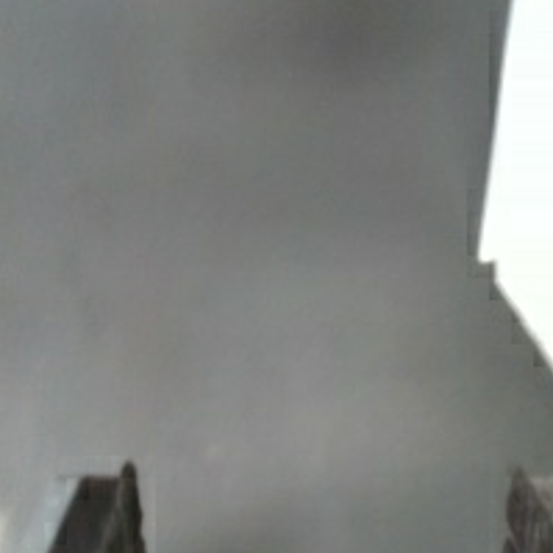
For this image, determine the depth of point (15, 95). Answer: 11.3 centimetres.
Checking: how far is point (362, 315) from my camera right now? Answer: 13.8 centimetres.
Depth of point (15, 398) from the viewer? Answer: 13.3 centimetres.
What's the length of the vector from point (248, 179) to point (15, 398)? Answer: 7.8 centimetres.
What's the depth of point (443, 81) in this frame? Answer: 12.3 centimetres.
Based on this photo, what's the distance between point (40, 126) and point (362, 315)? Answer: 9.5 centimetres.
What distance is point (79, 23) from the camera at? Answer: 11.1 centimetres.
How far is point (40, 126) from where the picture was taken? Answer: 11.5 centimetres.
